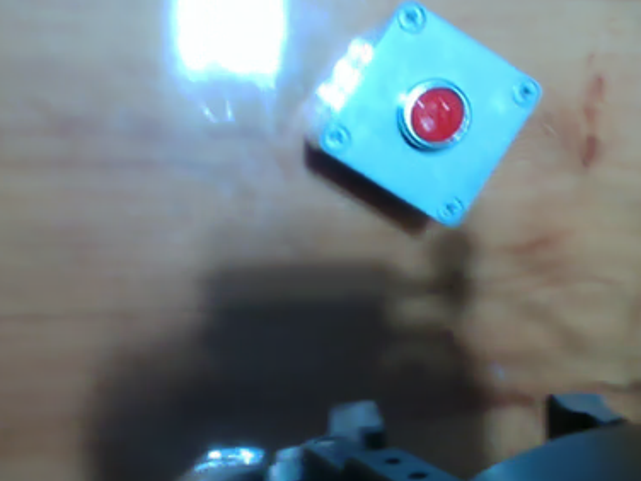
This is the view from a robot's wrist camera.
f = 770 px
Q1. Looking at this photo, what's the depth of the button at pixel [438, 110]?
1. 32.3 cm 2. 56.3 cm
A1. 1

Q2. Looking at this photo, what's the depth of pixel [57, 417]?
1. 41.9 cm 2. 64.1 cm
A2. 1

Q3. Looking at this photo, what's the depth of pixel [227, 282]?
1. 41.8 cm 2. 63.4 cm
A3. 1

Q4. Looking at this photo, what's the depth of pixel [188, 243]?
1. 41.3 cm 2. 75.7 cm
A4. 1

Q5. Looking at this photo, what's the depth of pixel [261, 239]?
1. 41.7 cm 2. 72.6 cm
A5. 1

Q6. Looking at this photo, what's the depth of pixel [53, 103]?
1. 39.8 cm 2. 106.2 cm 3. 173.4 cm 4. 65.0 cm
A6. 1

